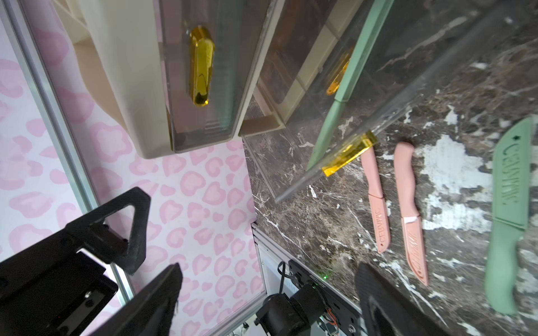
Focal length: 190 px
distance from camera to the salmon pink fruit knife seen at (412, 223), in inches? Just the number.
9.0
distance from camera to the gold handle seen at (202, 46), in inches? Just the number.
4.2
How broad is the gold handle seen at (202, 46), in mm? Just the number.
13
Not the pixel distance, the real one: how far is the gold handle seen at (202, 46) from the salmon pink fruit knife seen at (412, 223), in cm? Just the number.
27.7
